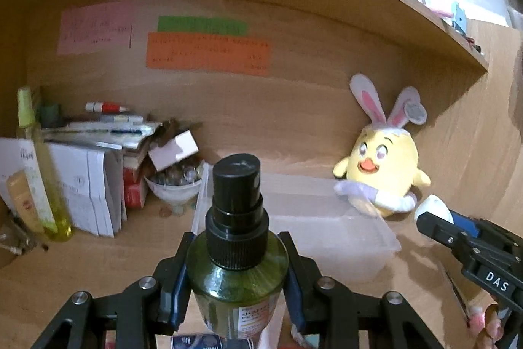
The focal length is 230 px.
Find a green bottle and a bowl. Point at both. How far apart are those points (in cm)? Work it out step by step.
Green bottle: pixel (236, 262), depth ≈ 7.9 cm
Bowl: pixel (175, 195), depth ≈ 33.3 cm
Offset in the image plane ≈ 9.0 cm
Depth offset = 33.3 - 7.9 = 25.4 cm
Straight-line distance = √(offset in the image plane² + depth offset²) = √(9.0² + 25.4²) = 26.9 cm
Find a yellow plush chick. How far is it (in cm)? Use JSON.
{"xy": [382, 161], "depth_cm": 35.8}
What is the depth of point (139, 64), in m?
0.31
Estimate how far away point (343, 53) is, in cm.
38.0
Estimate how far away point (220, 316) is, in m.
0.09
